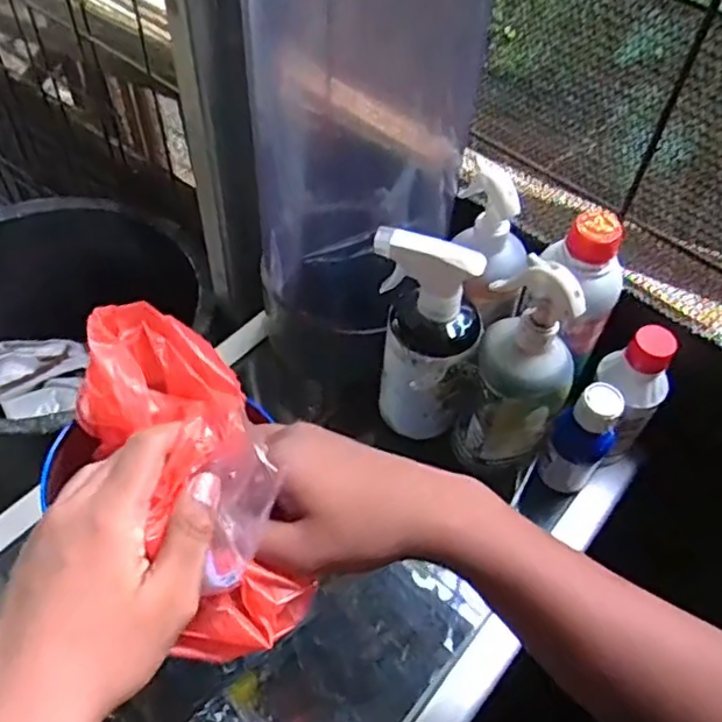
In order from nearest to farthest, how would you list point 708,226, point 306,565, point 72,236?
1. point 306,565
2. point 708,226
3. point 72,236

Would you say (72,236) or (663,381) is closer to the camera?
(663,381)

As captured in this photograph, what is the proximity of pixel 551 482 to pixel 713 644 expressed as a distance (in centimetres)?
22.3

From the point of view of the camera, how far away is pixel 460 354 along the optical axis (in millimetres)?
525

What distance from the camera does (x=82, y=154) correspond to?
3.833 feet

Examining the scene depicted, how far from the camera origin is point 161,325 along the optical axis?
420 mm

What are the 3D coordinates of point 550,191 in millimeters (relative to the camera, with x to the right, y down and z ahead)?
(150, -135, 545)

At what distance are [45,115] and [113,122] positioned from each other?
0.23 metres

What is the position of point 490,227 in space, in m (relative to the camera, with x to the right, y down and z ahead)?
(0.096, -0.099, 0.509)

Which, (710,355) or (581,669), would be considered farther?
(710,355)

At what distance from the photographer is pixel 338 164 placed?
1.633 ft

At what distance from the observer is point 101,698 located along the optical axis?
0.29 meters

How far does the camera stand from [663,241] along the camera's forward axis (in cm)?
49.6

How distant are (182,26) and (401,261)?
1.078 feet

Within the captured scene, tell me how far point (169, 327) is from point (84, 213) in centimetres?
80.7

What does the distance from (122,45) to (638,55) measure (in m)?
0.73

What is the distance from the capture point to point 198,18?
0.61 meters

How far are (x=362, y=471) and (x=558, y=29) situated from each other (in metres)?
0.33

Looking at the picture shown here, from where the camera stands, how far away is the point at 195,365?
1.363 ft

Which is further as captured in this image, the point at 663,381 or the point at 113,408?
the point at 663,381

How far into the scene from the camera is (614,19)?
44.2cm

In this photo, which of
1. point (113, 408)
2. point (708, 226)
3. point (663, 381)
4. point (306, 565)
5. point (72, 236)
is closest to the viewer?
point (306, 565)

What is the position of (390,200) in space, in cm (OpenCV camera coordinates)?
(2.2, -11.9, 51.1)
